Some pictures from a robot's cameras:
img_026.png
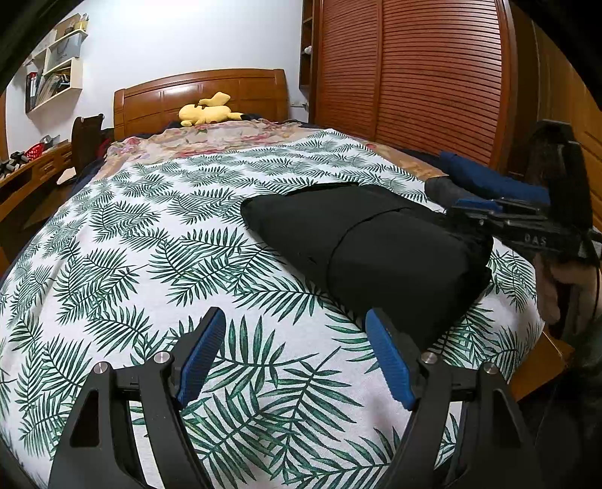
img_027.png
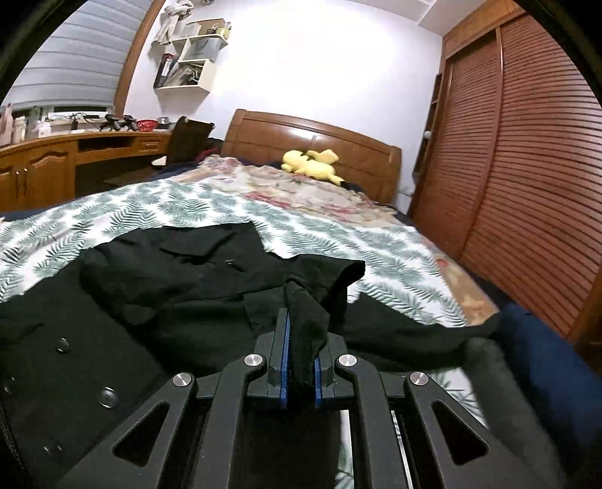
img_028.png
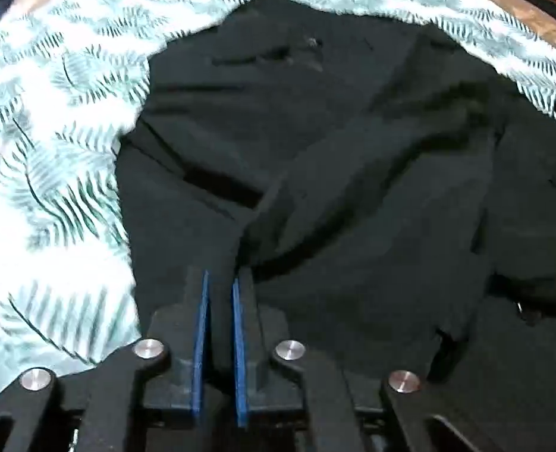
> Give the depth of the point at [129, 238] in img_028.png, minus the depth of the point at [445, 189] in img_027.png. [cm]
-86.0 cm
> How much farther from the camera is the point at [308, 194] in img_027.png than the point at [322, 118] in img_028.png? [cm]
98.7 cm
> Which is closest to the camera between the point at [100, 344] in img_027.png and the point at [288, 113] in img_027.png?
The point at [100, 344] in img_027.png
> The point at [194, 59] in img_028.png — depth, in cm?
38.0 cm
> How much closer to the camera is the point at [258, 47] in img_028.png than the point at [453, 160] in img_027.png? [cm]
63.7 cm
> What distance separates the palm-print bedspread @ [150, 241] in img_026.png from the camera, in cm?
32.7 cm
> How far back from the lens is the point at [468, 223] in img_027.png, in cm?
83.7 cm
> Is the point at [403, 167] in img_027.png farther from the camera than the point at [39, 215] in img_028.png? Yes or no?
Yes
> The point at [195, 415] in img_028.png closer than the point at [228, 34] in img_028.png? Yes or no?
Yes
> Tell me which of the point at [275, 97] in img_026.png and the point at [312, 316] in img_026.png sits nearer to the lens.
The point at [312, 316] in img_026.png
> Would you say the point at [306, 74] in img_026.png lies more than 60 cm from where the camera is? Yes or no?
Yes
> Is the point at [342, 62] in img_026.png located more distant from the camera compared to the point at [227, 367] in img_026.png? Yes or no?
Yes
